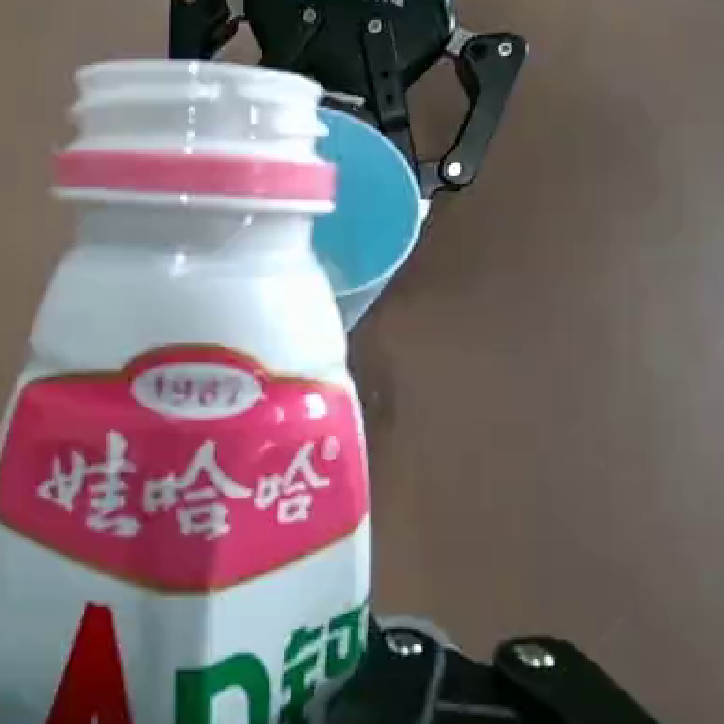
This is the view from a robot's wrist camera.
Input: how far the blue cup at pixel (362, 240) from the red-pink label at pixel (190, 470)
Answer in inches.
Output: 7.1 inches
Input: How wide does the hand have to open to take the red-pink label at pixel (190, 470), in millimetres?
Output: 29 millimetres
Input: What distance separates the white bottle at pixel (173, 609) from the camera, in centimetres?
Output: 8.4 centimetres
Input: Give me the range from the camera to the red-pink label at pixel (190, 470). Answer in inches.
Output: 3.3 inches
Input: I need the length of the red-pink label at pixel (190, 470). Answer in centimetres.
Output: 4.7 centimetres
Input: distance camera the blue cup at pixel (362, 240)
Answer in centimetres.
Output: 25.2 centimetres
